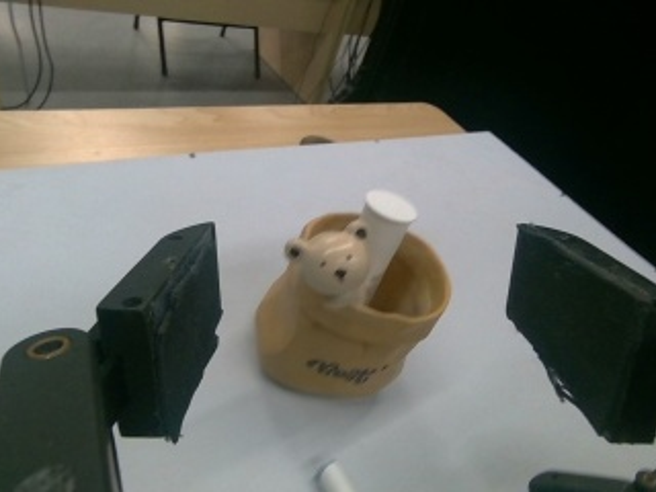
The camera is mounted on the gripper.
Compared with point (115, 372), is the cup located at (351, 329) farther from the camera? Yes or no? Yes
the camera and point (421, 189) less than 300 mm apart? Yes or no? No
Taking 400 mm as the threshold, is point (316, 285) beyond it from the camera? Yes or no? No
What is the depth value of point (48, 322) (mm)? 223
